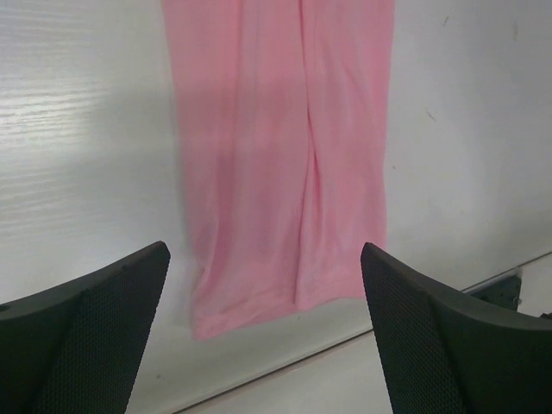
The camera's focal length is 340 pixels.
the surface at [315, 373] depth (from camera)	14.8 in
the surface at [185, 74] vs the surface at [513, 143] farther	the surface at [513, 143]
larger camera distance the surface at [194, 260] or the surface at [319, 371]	the surface at [319, 371]
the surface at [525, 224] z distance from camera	19.9 in
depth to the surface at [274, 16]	10.5 in
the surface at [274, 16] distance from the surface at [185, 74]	3.4 in
